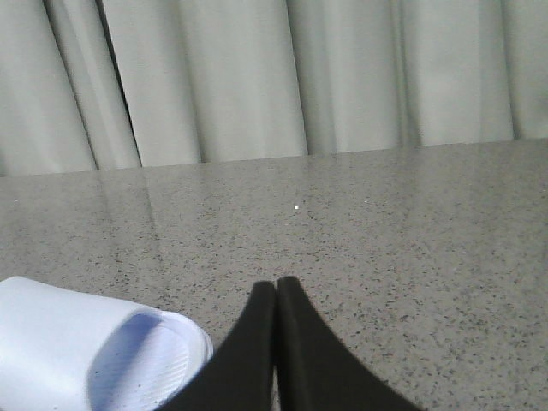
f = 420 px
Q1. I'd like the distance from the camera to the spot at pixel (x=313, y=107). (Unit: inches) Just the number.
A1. 24.7

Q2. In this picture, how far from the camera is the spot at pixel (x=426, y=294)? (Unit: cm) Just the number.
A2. 28.0

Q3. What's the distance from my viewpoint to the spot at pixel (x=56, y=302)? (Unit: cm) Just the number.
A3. 22.9

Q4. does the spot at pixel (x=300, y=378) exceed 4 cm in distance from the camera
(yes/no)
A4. Yes.

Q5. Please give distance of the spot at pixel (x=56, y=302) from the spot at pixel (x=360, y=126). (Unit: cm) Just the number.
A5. 47.8

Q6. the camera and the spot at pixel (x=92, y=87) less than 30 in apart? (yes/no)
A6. Yes.

